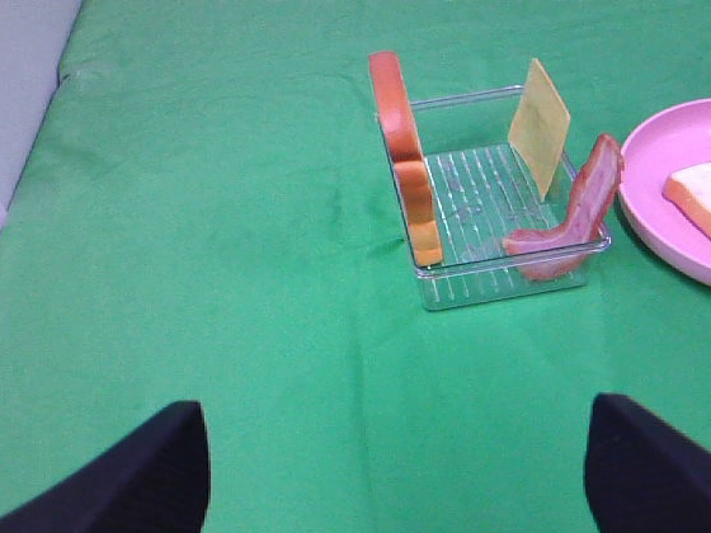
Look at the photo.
nearest fingertip candidate the bacon strip located at (596, 184) vs the green cloth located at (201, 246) = the bacon strip
